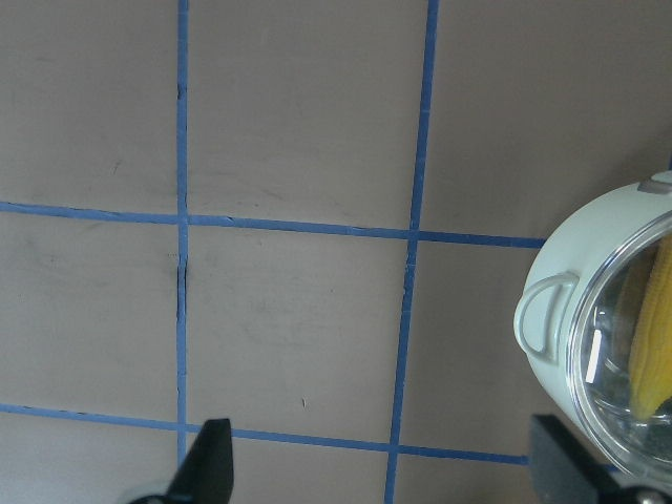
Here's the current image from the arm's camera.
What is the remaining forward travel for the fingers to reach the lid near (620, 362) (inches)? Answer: 10.8 inches
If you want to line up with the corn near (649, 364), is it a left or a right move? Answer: right
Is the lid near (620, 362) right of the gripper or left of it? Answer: right
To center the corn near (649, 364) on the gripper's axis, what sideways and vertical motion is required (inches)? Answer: right 10.2 inches, down 2.7 inches
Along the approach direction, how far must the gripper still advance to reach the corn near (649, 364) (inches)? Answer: 10.1 inches
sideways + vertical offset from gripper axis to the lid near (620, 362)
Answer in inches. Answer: right 9.6 inches, down 2.8 inches
